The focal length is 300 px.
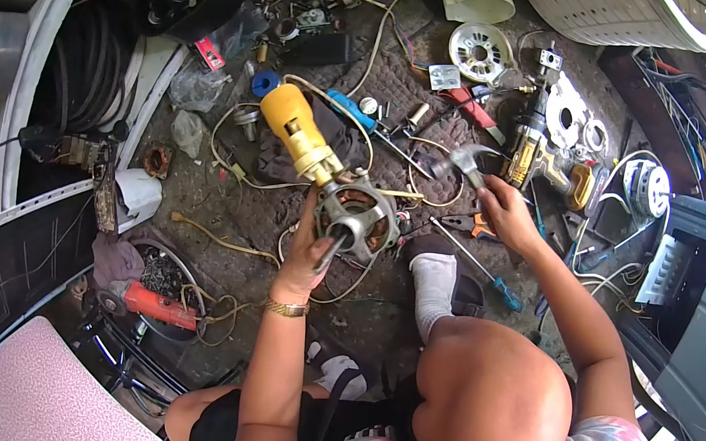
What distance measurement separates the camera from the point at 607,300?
0.56 m

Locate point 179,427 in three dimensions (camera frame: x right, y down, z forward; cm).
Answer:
(-28.7, 33.3, 34.4)

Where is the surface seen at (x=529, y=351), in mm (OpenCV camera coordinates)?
(136, 99, 186)

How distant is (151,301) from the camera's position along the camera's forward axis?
57.9 cm

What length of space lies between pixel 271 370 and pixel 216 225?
1.356ft

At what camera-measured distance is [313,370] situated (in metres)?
0.63

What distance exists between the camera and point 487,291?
0.60 metres

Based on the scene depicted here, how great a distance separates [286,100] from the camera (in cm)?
33.0

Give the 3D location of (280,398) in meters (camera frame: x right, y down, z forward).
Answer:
(-0.091, 0.221, 0.322)

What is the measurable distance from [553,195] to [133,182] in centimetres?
86.4

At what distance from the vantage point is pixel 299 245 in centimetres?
33.0

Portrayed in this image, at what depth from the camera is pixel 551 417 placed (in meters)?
0.14

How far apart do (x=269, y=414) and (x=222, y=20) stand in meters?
0.64

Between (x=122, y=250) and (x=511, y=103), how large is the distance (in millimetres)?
942

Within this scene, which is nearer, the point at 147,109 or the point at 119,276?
the point at 147,109

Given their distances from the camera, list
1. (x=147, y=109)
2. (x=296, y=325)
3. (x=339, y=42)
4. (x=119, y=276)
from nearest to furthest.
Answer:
(x=296, y=325)
(x=339, y=42)
(x=147, y=109)
(x=119, y=276)

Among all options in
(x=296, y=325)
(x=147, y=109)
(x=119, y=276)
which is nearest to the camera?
(x=296, y=325)

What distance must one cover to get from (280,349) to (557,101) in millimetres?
613

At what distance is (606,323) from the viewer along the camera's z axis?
0.26 m

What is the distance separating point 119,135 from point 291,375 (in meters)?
0.62

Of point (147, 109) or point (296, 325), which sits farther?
point (147, 109)

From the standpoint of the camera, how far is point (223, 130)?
56.7cm
